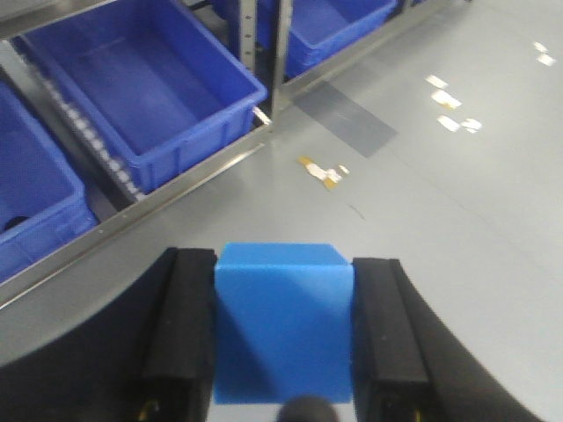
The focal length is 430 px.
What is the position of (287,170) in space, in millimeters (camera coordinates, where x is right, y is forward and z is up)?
(49, 1344, 67)

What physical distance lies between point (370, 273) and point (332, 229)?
1.140 metres

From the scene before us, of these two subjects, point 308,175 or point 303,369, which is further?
point 308,175

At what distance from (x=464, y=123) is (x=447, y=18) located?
62.0 centimetres

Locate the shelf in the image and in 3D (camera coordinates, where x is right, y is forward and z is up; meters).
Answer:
(180,186), at (-0.225, 1.078, 0.012)

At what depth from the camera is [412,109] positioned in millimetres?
1543

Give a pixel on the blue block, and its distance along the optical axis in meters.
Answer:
(283,330), 0.118 meters

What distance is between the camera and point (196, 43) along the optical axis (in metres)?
1.113

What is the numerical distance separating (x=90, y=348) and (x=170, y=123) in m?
1.059

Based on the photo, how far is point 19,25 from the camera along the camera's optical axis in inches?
25.44

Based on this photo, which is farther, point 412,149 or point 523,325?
point 412,149

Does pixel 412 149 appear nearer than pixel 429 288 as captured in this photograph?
No

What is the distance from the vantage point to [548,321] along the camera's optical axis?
1.134 m

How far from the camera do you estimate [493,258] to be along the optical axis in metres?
1.231

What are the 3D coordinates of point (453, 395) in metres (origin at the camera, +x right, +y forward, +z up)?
(0.029, 0.070, -0.033)

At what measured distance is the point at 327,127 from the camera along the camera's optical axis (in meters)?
1.462

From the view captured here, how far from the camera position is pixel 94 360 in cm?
7.3

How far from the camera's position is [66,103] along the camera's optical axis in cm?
113.0

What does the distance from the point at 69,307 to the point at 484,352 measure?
1.005 meters
